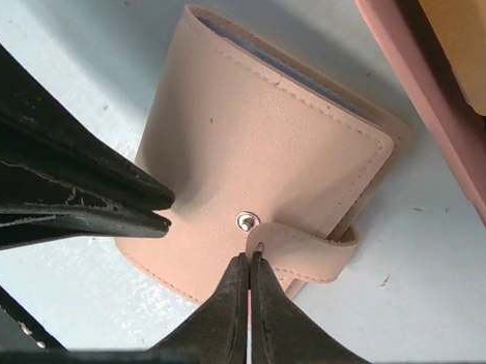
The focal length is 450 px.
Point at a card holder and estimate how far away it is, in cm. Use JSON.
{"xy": [267, 143], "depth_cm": 13.5}
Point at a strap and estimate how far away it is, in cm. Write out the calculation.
Location: (310, 250)
Edges: (245, 250), (353, 255)
Span in the image = sqrt((353 - 245)^2 + (255 - 250)^2) = 108 px
True span ≈ 3.7 cm
Distance = focal length * true span / span in the image = 450 * 3.7 / 108 = 15.4 cm
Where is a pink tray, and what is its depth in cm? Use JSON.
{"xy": [470, 175], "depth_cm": 9.4}
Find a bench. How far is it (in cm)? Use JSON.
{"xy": [70, 29], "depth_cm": 16.1}
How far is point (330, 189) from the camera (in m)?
0.14
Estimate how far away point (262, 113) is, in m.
0.13
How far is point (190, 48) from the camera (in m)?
0.13
